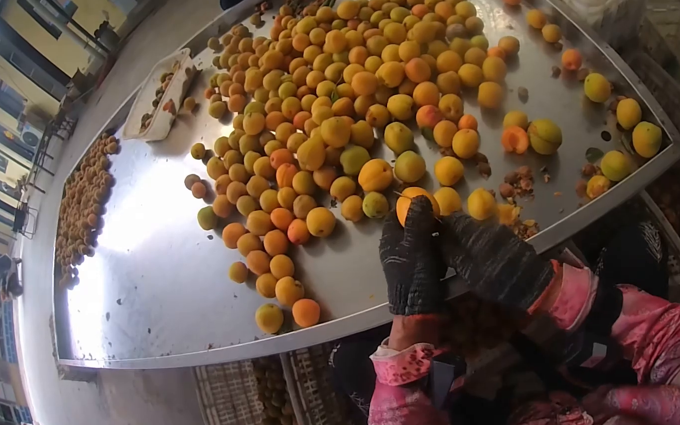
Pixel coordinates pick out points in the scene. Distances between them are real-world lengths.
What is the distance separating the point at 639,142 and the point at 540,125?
6.83 inches

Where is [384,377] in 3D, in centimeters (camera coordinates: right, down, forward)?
(4.2, 18.1, 29.6)

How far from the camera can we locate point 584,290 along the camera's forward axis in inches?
8.60

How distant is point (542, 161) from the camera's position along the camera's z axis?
1.309 feet

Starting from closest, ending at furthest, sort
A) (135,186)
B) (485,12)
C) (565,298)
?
1. (565,298)
2. (485,12)
3. (135,186)

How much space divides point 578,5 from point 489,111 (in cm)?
28.8

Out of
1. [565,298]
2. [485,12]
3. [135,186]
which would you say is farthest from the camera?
[135,186]

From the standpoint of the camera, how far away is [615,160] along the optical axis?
0.969ft

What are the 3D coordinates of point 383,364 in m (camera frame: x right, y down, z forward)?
(0.041, 0.163, 0.296)

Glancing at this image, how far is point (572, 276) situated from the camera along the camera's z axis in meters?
0.23

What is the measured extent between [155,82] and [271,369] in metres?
1.03

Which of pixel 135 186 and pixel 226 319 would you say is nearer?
pixel 226 319

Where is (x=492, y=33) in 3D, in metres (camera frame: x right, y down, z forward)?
(0.288, -0.340, 0.460)

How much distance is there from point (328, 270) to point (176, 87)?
0.72 meters

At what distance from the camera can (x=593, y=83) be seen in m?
0.33

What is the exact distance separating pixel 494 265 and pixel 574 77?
16.16 inches

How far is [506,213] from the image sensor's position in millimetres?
372

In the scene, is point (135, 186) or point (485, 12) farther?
point (135, 186)

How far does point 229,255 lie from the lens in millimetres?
575

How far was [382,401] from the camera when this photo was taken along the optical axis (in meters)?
0.30

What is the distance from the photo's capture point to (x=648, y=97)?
262mm

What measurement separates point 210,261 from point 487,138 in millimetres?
582
